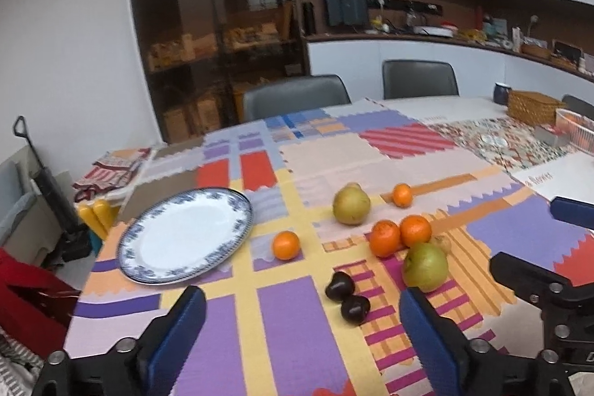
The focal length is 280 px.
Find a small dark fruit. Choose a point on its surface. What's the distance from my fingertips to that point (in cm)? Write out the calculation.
Where the fingertips would meet: pixel (302, 287), depth ≈ 13.1 cm
Small dark fruit: pixel (341, 286), depth ≈ 25.4 cm
Forward = object depth - fingertip depth = 25.4 - 13.1 = 12.3 cm
Right of the fingertips ≈ 3.7 cm
Down from the fingertips ≈ 3.2 cm
Distance = sqrt(forward^2 + right^2 + down^2) = sqrt(12.3^2 + 3.7^2 + 3.2^2) = 13.2 cm
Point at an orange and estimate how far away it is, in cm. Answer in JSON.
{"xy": [416, 229], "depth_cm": 29.1}
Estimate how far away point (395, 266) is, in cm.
29.1
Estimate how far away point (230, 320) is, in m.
0.26
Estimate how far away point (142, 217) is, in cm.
41.3
